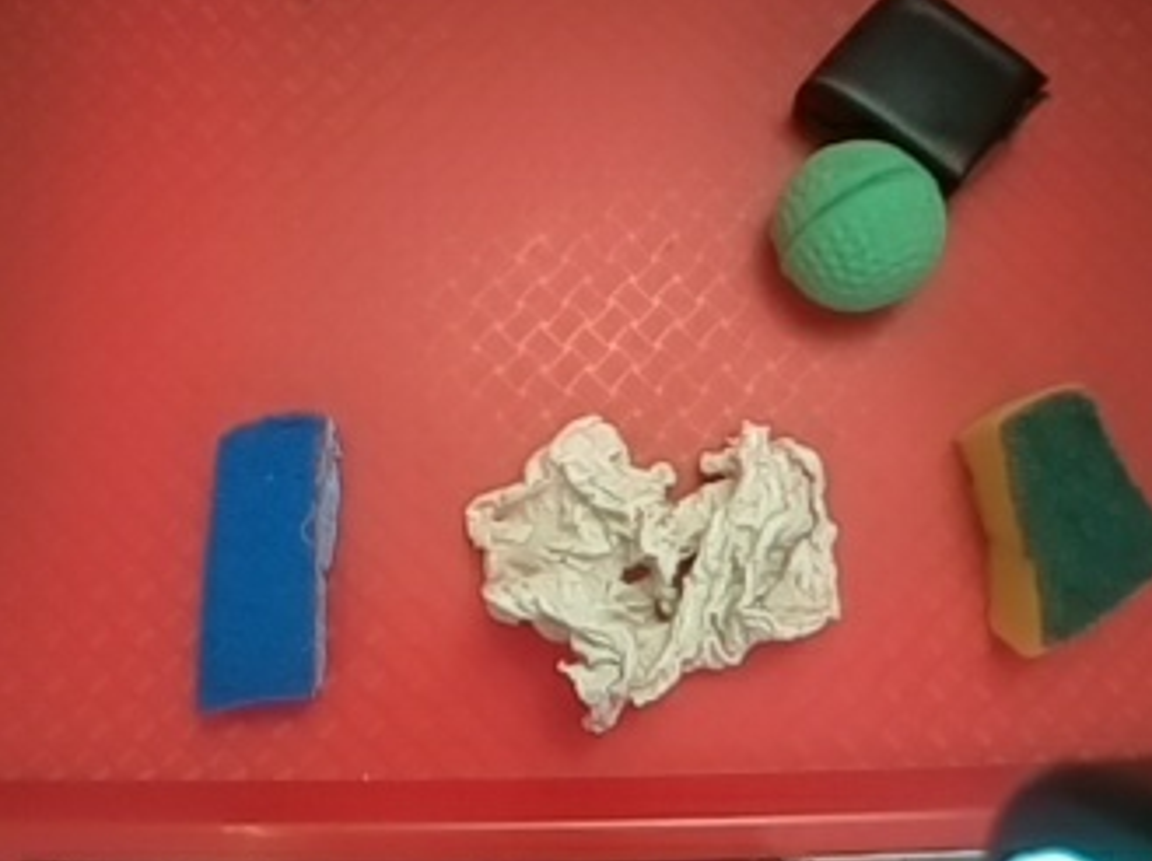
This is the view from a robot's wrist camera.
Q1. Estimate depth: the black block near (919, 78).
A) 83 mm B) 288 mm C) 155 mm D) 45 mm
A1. B

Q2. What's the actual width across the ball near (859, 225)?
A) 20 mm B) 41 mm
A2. B

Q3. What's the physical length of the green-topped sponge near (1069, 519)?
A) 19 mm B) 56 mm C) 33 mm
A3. B

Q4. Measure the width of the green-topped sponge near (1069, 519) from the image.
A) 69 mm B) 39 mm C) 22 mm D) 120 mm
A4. B

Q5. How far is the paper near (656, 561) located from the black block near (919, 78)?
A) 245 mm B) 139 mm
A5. B

